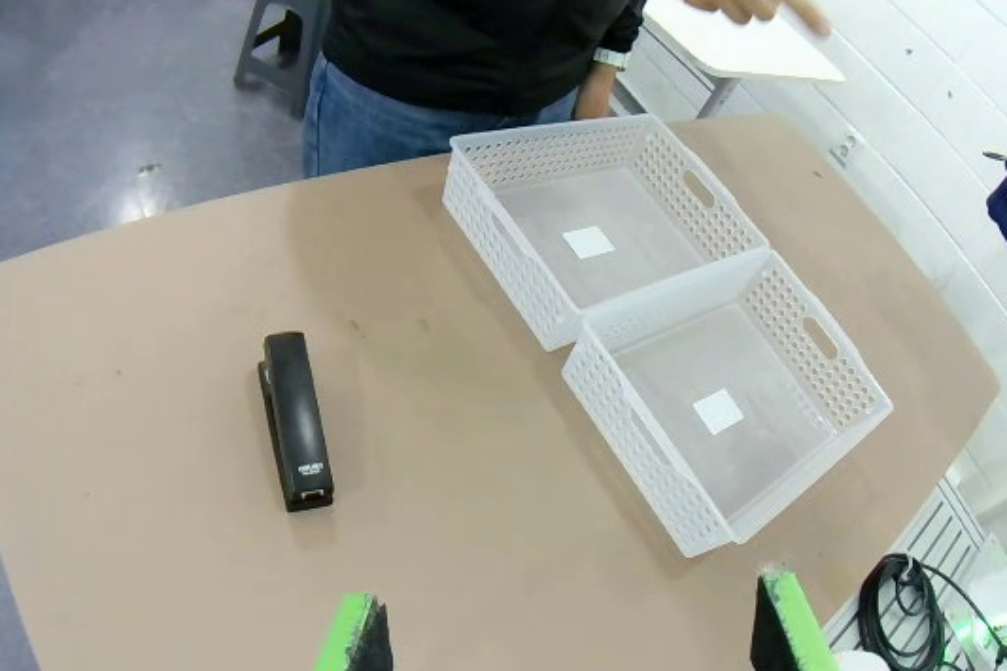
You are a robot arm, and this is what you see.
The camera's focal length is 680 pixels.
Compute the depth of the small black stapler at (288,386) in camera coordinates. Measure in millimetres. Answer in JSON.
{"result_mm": 427}
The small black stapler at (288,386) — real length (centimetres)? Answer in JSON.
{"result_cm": 11.8}
